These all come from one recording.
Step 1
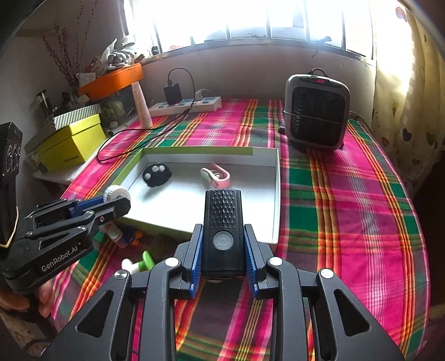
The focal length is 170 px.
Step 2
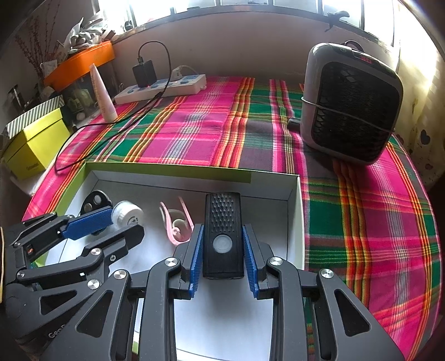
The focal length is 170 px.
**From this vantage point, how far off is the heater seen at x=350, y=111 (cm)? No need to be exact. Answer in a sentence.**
The distance from the camera to the heater seen at x=350, y=111 comes out to 12 cm.

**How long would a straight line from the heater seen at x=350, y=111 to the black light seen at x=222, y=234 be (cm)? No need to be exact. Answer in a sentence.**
The heater seen at x=350, y=111 and the black light seen at x=222, y=234 are 17 cm apart.

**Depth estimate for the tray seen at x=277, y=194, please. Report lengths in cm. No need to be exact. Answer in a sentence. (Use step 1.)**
The tray seen at x=277, y=194 is at a depth of 19 cm.

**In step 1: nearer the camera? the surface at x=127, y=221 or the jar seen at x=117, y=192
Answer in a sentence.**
When the surface at x=127, y=221 and the jar seen at x=117, y=192 are compared by distance to the camera, the closer is the jar seen at x=117, y=192.

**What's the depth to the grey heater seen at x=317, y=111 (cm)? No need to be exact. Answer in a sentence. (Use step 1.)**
The grey heater seen at x=317, y=111 appears at a camera distance of 23 cm.

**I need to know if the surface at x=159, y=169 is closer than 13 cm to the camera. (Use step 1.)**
no

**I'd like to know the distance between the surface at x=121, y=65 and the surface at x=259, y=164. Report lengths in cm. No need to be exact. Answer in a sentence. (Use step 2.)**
Taking depth into account, the surface at x=121, y=65 and the surface at x=259, y=164 are 60 cm apart.

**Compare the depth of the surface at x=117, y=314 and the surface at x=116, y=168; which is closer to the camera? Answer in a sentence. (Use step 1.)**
Of the two, the surface at x=117, y=314 and the surface at x=116, y=168, the one nearest the camera is the surface at x=117, y=314.

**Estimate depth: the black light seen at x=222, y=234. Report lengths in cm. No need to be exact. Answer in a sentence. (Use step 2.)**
The photo places the black light seen at x=222, y=234 at a depth of 11 cm.

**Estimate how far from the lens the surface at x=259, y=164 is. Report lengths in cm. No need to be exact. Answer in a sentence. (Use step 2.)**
The distance from the camera to the surface at x=259, y=164 is 18 cm.

